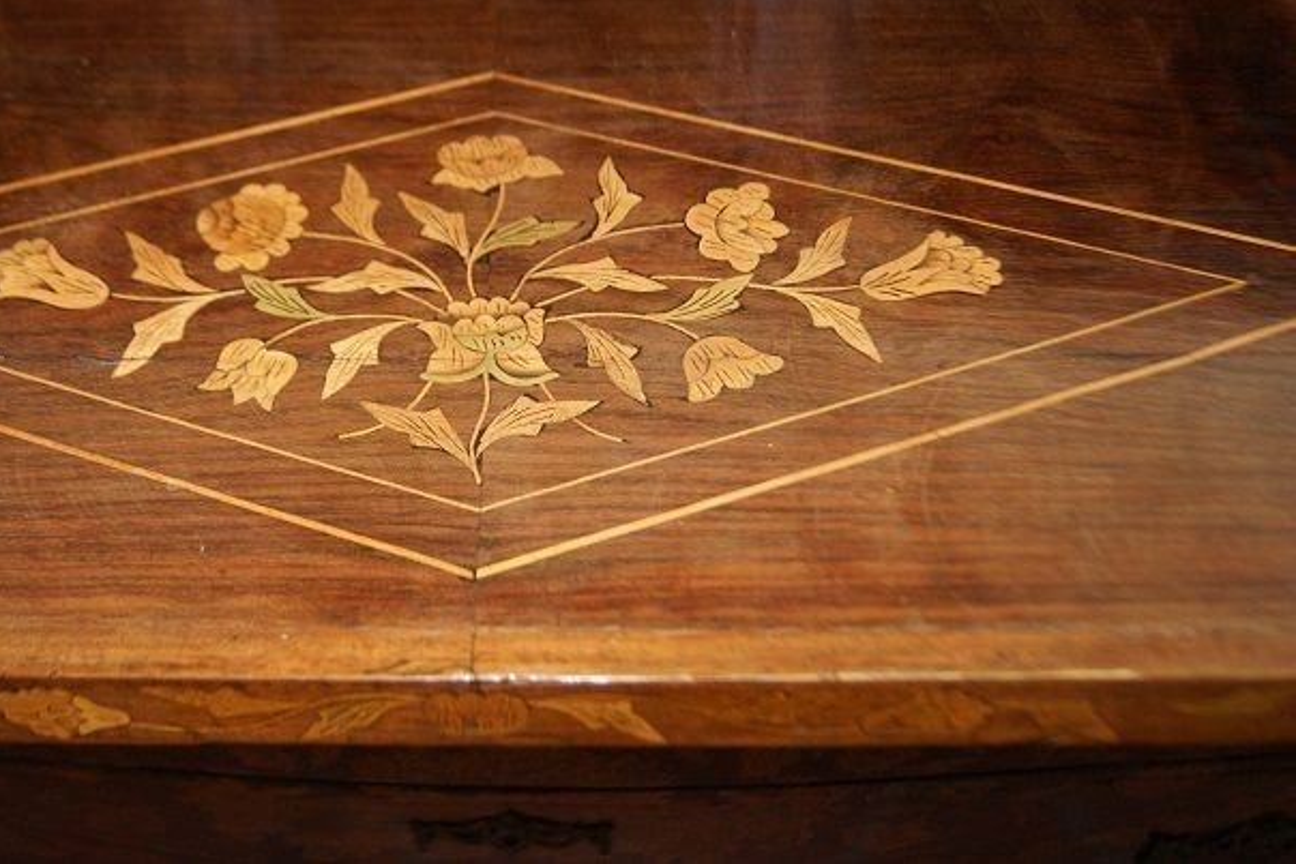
What is the maximum extent of the carved wooden detail at pixel (513,832)?
Around 6.9 cm
depth of the floral marquetry bouquet at pixel (477,316)
Around 82.2 cm
I'm wondering how far the floral marquetry bouquet at pixel (477,316) is from the inlaid flower at pixel (56,712).
Around 20.5 cm
Can you tell how far the carved wooden detail at pixel (513,832) is from the camera?
Around 80.6 cm
